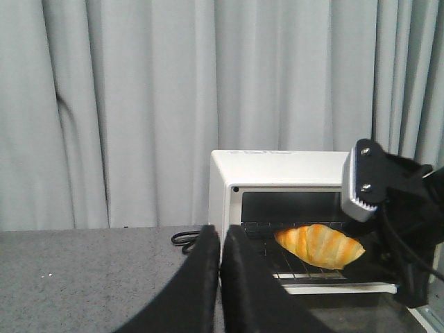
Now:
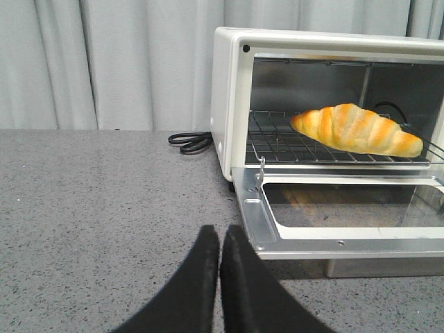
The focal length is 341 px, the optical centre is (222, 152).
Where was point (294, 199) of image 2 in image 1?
hidden
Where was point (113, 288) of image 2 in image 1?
out of view
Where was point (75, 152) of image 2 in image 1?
[91, 256]
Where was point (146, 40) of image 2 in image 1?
[153, 152]
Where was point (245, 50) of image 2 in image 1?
[235, 190]
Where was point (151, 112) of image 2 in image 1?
[156, 209]
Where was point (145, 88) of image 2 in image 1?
[151, 190]
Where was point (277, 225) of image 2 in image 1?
out of view
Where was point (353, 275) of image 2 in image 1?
out of view
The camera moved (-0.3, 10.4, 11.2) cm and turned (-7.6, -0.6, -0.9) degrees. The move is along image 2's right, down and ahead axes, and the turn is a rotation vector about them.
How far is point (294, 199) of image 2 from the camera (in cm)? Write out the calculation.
In image 1: hidden, so can't triangulate
Estimated depth ≈ 44.8 cm
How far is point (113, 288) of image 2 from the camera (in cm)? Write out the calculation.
In image 1: out of view, so can't triangulate
Estimated depth ≈ 29.3 cm
